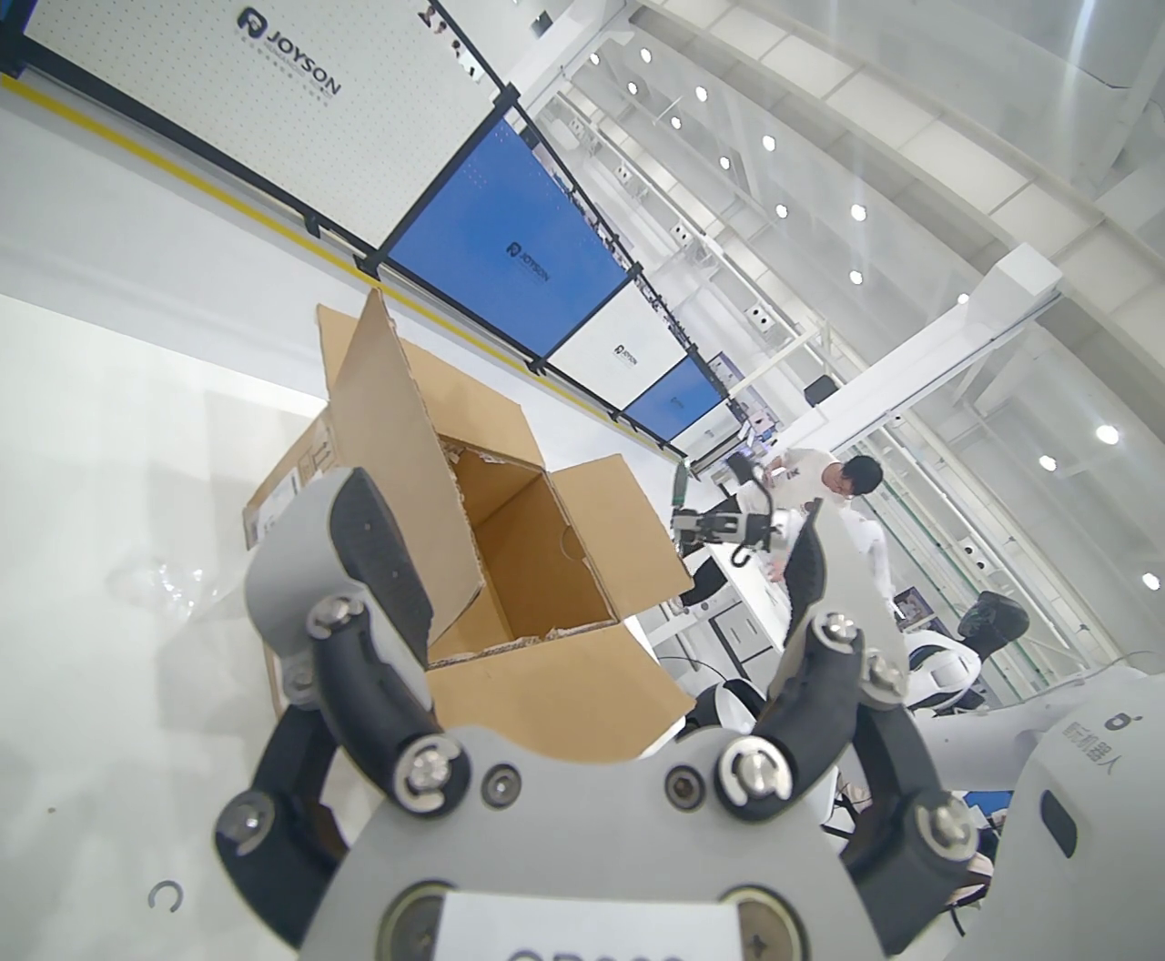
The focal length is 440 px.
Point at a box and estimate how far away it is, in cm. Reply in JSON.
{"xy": [531, 561], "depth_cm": 61.2}
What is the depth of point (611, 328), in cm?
374.8
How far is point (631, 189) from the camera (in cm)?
659.5
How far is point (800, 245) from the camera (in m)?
7.30
